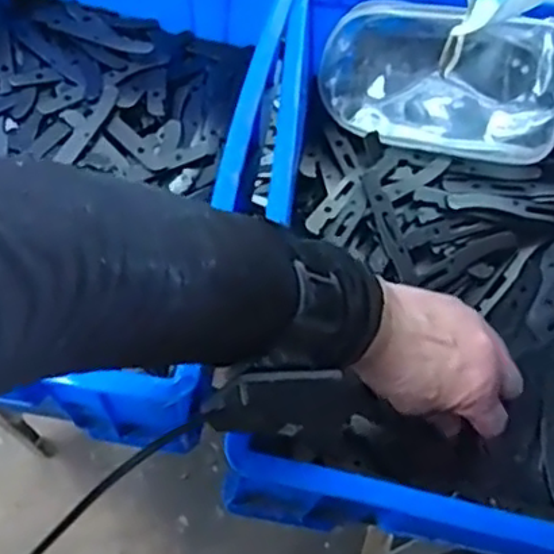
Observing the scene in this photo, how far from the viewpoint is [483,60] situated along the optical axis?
0.584 m

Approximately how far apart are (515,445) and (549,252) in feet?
0.512

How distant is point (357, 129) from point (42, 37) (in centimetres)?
29.6

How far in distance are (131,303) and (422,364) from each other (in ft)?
0.724

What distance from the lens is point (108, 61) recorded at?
658 mm

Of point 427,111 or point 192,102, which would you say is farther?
point 192,102

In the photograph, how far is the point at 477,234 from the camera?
0.582m

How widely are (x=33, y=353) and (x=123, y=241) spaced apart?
49 mm

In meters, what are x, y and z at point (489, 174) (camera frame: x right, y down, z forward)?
(0.170, -0.082, 0.605)

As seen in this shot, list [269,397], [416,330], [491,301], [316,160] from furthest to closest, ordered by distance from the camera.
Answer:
[316,160] → [491,301] → [416,330] → [269,397]

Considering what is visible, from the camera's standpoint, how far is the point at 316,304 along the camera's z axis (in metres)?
0.360

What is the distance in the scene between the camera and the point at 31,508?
114.1 centimetres

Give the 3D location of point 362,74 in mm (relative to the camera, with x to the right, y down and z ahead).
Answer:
(70, -165, 616)

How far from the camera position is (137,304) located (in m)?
0.278

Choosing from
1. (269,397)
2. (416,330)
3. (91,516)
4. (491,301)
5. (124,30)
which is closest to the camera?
(269,397)

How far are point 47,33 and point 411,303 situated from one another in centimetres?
43.1

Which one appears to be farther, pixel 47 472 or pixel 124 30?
pixel 47 472

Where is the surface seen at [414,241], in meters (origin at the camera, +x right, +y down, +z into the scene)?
(0.104, -0.027, 0.577)

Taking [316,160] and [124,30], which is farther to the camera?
[124,30]

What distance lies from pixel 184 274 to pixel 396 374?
197mm

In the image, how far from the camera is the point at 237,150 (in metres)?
0.505

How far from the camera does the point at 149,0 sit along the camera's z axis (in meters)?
0.676

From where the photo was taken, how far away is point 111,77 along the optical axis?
64.7cm
